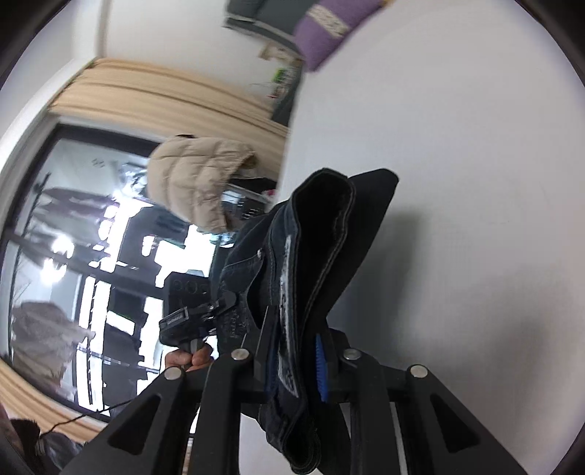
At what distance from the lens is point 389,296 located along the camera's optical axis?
18.9 cm

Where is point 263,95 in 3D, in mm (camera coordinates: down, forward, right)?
(-1461, 1714, -285)

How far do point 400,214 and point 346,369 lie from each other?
0.17m

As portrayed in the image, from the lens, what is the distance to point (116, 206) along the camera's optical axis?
192.9 centimetres

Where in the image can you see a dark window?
[73, 238]

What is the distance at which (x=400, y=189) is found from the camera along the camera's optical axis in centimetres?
21.0

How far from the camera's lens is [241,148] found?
1.13m

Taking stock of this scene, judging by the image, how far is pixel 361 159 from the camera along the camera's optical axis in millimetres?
291

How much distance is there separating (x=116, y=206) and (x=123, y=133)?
121.0 centimetres

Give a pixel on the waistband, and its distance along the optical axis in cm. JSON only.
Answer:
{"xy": [289, 292], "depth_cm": 10.2}

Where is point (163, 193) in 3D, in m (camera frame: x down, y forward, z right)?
(-0.309, 1.034, -0.703)

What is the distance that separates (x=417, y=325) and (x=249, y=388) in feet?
0.47

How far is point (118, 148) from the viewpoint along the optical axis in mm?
1123

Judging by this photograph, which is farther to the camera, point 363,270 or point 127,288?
point 127,288

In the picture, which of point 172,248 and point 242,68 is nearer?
point 242,68

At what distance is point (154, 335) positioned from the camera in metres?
2.04

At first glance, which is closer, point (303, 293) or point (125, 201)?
point (303, 293)

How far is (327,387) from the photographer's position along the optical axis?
2.69 inches

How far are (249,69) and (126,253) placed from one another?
224.5 cm
